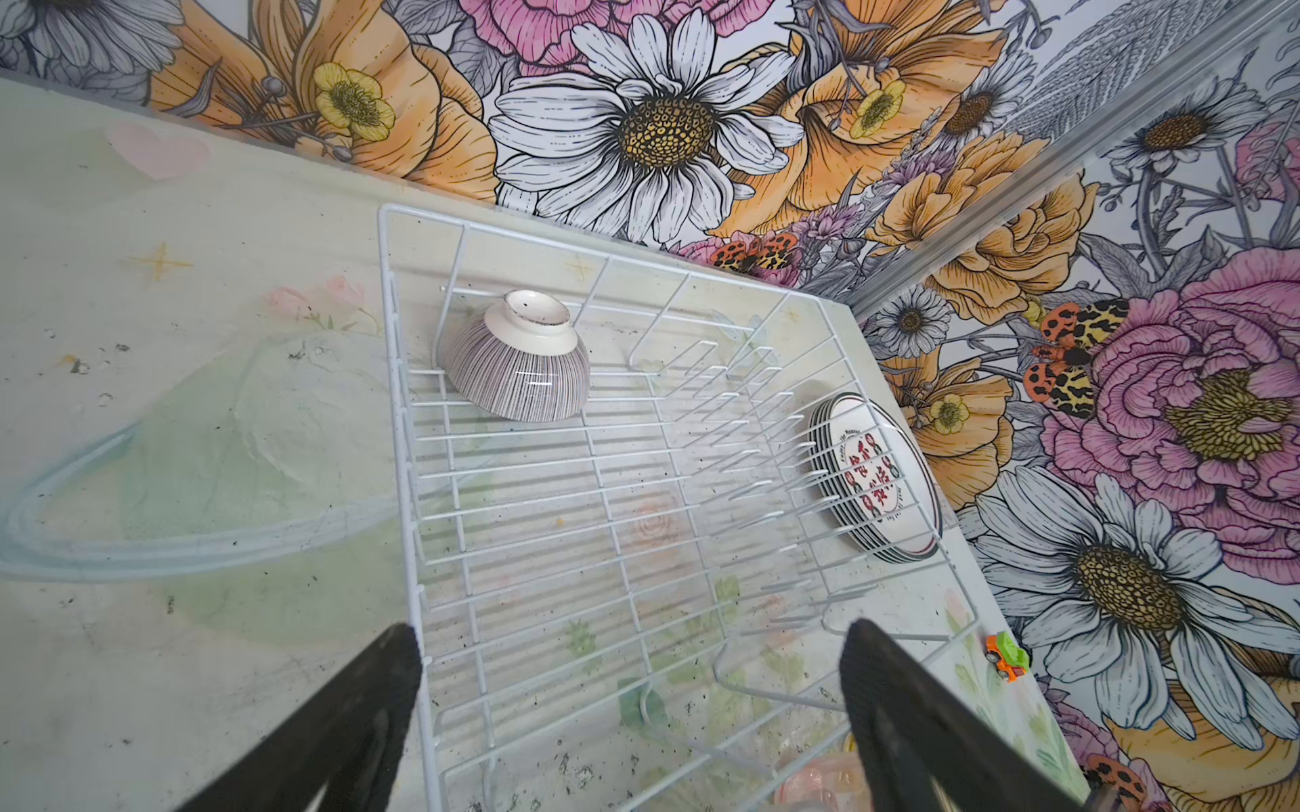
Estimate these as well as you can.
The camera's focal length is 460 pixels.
from the camera's view, the green-orange toy car is, relative to the stripy grey bowl at (516, 365), on the right.
In this shot, the vertical image direction of the stripy grey bowl at (516, 365) with respect to the green-orange toy car is up.
Along the camera's depth axis, the green-orange toy car relative to the stripy grey bowl at (516, 365) is farther.
